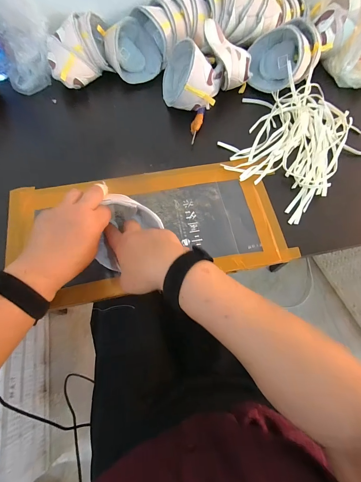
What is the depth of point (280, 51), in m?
0.456
